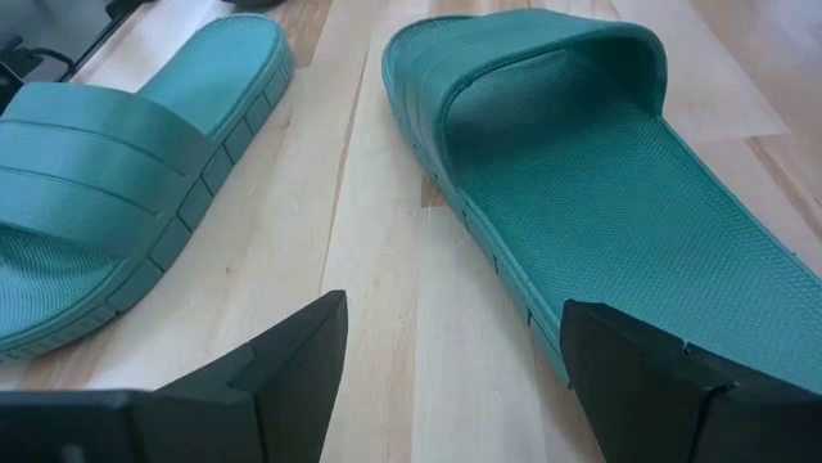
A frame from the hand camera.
**Is the ribbed strap at (104,156) to the gripper's left or to its right?**
Should be left.

**Q: Based on the wrist camera image, which vertical direction must the end effector shift to point directly at the ribbed strap at (104,156)?**
Shift up.

**how much further forward from the fingertips to the ribbed strap at (104,156)**
92 millimetres along the approach axis.

